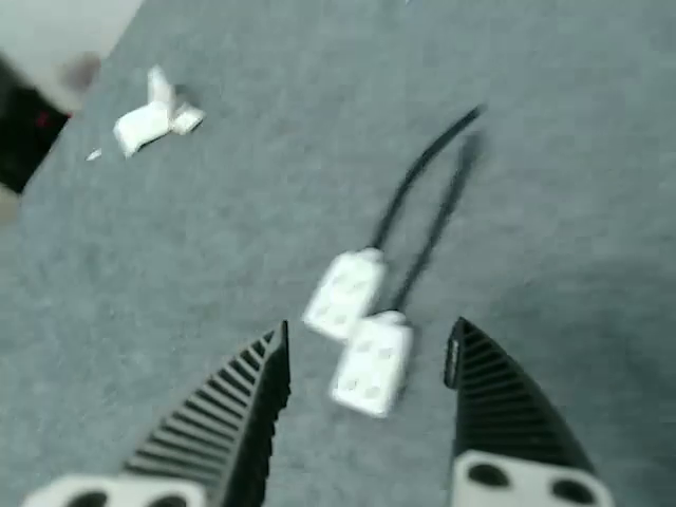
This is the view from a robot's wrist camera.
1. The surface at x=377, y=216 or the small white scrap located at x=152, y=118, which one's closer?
surface at x=377, y=216
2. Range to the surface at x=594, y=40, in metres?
0.312
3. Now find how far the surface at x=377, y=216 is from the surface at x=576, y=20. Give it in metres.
0.191
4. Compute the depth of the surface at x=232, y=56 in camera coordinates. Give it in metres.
0.383
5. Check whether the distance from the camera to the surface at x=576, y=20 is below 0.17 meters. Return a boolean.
False
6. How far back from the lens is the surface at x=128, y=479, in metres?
0.075
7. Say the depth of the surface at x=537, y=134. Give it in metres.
0.297
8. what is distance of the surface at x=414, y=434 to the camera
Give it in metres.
0.252
